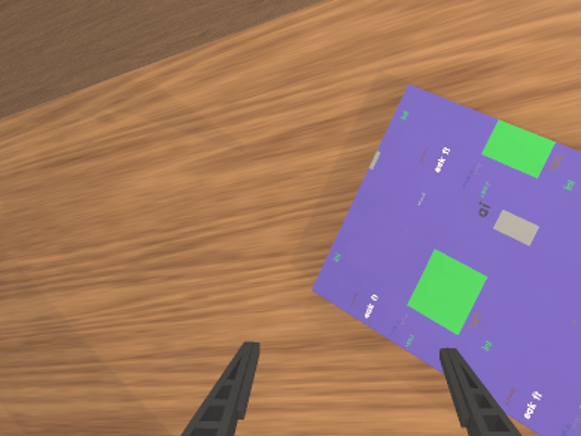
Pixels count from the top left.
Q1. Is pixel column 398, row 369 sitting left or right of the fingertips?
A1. right

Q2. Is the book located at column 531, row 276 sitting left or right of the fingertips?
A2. right

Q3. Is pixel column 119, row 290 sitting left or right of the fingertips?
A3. left

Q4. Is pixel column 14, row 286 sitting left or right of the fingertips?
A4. left

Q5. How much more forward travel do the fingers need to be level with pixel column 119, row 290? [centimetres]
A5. 18.3

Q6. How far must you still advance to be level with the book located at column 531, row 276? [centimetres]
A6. 7.9

